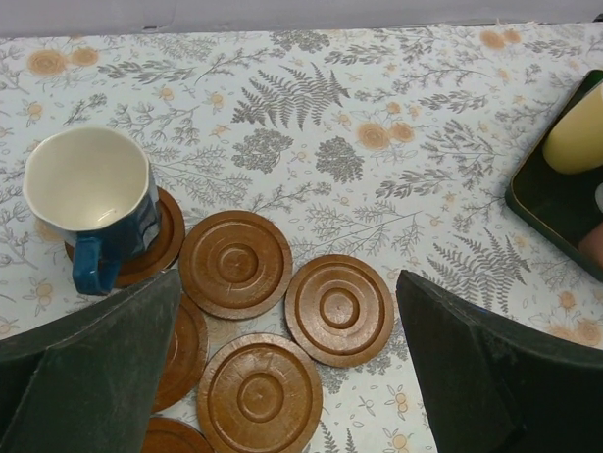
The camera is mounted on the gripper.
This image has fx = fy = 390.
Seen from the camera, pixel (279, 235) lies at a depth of 0.387 m.
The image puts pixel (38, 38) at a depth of 0.440 m.
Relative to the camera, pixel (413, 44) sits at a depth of 0.554 m.
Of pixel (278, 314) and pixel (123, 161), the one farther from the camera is pixel (278, 314).
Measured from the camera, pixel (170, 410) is 0.319 m away.
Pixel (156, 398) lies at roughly 0.311 m from the camera.
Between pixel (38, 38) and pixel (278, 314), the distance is 0.422 m.
